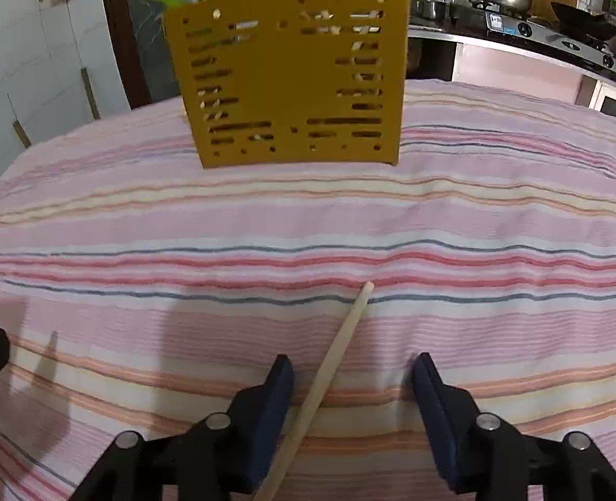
Question: Distance of the single pale wooden chopstick at column 322, row 389 from camera < 6 centimetres?
A. Yes B. No
Answer: B.

Question: Distance of the spot at pixel column 610, row 421 from camera < 4.8 centimetres?
A. Yes B. No
Answer: B.

Question: Distance of the mustard-yellow perforated plastic utensil holder at column 293, row 70 from camera < 27 centimetres?
A. Yes B. No
Answer: A.

Question: Distance of the table at column 533, row 258 from camera < 10 centimetres?
A. No B. Yes
Answer: A.

Question: Distance of the spot at pixel column 218, row 187 from camera < 29 centimetres?
A. No B. Yes
Answer: B.

